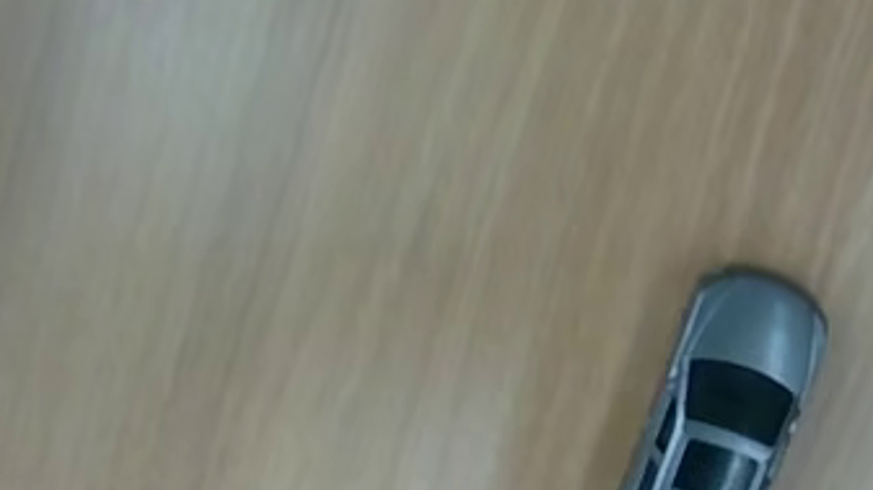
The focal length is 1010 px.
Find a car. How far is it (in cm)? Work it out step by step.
Position in the image: (752, 338)
Endpoints: (652, 415), (778, 463)
Span in pixels = √((778 - 652)² + (463 - 415)²) = 135 px
Real span ≈ 2.4 cm
Distance from the camera = focal length · real span / span in pixels = 1010 · 2.4 / 135 = 18.0 cm
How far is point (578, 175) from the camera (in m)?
0.194
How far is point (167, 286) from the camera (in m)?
0.203
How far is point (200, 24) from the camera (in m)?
0.193
